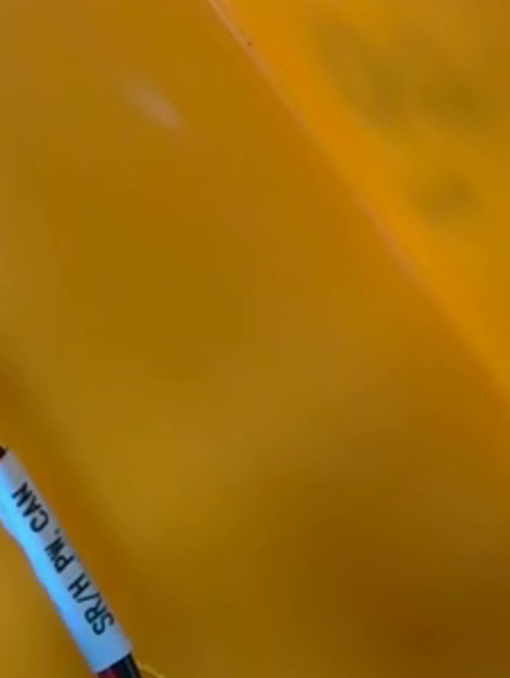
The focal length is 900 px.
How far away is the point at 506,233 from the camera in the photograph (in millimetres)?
89

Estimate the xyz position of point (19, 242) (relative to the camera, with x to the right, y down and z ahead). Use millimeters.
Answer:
(-22, -9, 83)

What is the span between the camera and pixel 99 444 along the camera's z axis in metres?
0.09

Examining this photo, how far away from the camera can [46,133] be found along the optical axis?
8.2cm

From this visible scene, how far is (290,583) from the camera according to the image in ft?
0.30

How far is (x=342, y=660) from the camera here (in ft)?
0.31

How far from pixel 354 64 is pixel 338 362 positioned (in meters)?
0.03

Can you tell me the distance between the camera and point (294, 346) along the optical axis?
8.8 centimetres

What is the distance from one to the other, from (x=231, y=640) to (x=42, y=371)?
0.114 feet

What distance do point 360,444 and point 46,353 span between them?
32 mm

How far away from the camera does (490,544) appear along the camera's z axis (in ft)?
0.31

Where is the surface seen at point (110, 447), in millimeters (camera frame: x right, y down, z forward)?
(-14, 11, 88)

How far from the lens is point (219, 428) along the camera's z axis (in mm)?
89

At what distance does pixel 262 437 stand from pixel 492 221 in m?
0.03

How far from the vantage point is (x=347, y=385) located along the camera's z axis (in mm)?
90

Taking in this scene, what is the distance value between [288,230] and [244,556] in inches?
1.31

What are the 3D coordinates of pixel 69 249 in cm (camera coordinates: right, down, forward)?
(-1.7, -0.8, 8.4)

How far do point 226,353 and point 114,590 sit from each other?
0.03 meters
